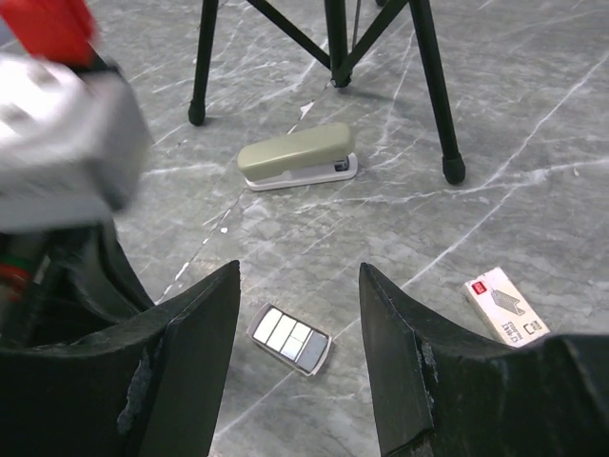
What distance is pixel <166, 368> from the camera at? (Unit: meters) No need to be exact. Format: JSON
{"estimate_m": 0.08}
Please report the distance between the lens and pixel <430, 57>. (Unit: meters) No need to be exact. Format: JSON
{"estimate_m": 0.27}
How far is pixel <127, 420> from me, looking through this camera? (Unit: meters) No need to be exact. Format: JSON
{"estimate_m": 0.06}
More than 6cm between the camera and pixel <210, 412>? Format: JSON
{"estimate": true}
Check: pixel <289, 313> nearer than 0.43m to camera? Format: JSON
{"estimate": true}
